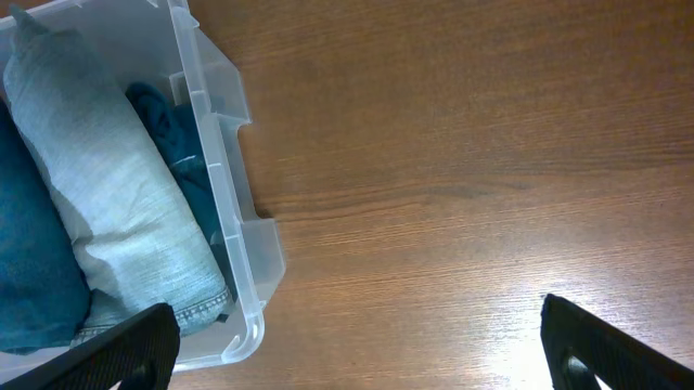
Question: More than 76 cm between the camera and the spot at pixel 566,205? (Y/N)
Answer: N.

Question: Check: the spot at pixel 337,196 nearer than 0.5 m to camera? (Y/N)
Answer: Y.

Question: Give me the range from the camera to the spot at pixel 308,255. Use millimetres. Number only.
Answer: 376

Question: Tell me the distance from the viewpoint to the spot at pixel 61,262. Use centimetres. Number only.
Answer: 29.2

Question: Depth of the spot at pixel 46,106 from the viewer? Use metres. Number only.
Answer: 0.261

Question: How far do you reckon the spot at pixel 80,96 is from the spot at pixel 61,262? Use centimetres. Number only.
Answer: 14.1

